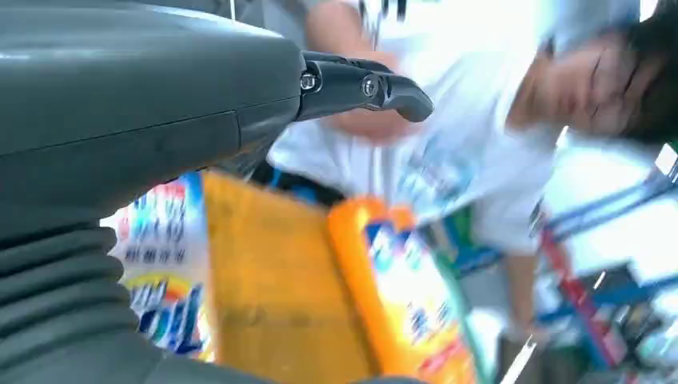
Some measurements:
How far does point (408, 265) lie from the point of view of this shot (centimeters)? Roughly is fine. about 42 centimeters
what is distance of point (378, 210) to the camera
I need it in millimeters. about 434 millimeters
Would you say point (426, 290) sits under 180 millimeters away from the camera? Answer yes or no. no
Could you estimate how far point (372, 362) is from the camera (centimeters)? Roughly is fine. about 38 centimeters
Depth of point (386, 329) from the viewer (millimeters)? about 359 millimeters
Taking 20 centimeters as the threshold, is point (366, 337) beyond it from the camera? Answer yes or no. yes
